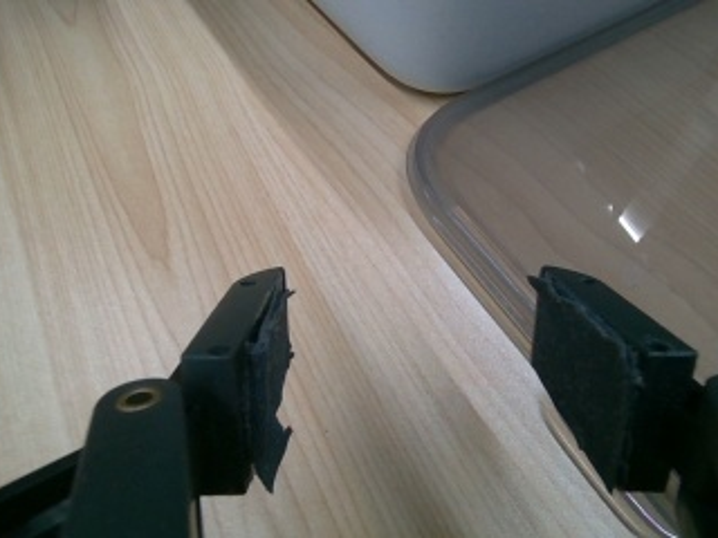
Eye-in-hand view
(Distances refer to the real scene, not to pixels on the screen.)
Distance (pixel (1, 122), pixel (378, 485)): 19.3 cm.
distance camera to pixel (404, 81): 18.1 cm.
real distance pixel (70, 209) to pixel (274, 128): 7.5 cm.
extra depth of pixel (70, 209) over pixel (378, 485): 4.8 cm.
greater camera distance (pixel (75, 317), pixel (1, 122)): Pixel (1, 122).
distance pixel (404, 81) to pixel (75, 317): 13.6 cm.
